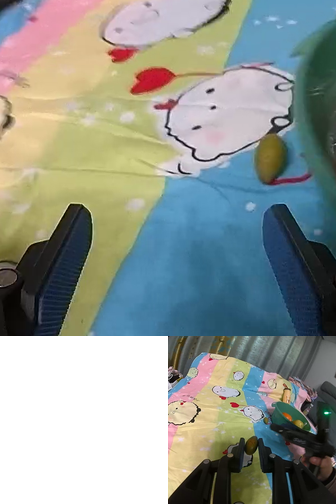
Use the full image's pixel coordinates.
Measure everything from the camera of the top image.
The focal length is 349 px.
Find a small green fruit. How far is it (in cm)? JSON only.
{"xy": [270, 157], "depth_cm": 19.9}
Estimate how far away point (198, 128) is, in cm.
25.3
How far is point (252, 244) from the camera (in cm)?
17.4
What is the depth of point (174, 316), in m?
0.15
